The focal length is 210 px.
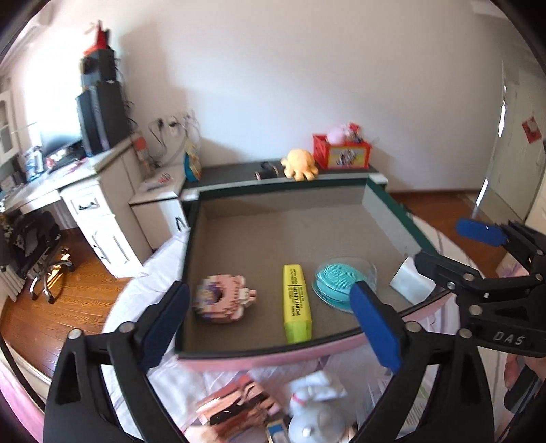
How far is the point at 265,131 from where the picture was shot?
1.186 m

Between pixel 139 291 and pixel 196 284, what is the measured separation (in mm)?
90

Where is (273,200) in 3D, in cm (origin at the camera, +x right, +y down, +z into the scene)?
(0.8, -3.6, 31.8)

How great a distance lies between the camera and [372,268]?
0.682 feet

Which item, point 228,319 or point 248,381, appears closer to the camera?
point 248,381

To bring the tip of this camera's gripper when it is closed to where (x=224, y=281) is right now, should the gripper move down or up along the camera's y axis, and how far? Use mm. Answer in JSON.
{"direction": "down", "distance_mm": 23}

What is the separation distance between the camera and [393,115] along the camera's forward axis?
1184 millimetres

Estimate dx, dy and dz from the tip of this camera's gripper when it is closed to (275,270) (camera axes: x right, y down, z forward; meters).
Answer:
(0.009, 0.020, 0.113)

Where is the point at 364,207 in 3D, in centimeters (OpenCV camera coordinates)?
(16.8, -2.9, 33.7)

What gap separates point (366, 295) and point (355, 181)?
270 mm

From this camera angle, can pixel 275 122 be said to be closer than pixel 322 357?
No

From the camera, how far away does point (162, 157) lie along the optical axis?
45.27 inches

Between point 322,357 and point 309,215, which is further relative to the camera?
point 309,215

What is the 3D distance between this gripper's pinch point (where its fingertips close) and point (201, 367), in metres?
0.096

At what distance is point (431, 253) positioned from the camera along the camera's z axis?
188 millimetres

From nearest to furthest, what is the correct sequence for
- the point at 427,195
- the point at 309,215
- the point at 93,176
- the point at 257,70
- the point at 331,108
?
the point at 309,215 → the point at 93,176 → the point at 257,70 → the point at 331,108 → the point at 427,195

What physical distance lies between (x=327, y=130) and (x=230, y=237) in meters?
1.211

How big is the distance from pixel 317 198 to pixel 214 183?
2.809 feet

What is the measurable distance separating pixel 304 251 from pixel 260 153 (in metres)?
1.117

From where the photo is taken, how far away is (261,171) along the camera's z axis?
3.517ft

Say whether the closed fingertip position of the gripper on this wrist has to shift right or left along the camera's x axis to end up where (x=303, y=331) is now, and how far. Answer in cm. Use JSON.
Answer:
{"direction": "right", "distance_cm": 3.2}

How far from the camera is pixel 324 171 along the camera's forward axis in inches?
44.99

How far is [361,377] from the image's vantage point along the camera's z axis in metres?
0.141

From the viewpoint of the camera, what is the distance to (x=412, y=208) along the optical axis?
1.529m

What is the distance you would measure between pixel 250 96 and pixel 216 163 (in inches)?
18.44

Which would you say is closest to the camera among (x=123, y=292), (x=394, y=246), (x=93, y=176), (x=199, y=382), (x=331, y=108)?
(x=199, y=382)

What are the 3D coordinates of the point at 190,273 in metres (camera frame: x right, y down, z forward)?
(-0.080, 0.051, 0.203)
